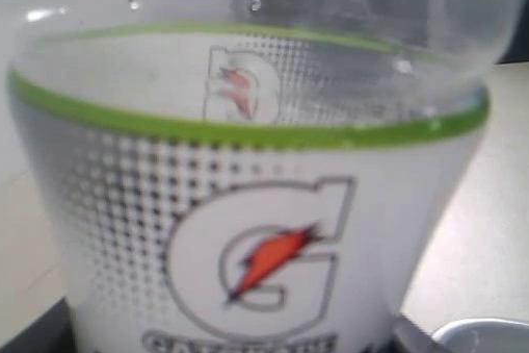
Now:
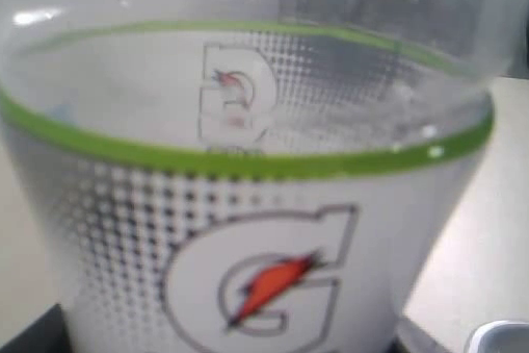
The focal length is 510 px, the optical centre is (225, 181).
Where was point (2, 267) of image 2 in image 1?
out of view
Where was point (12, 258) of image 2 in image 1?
out of view
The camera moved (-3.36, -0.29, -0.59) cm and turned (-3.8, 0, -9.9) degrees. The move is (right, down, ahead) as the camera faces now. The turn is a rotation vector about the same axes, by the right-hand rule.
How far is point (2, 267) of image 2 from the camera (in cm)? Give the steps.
In image 1: out of view, so can't triangulate
Depth ≈ 27.8 cm
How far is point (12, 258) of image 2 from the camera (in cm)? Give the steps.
In image 1: out of view, so can't triangulate
Depth ≈ 28.6 cm
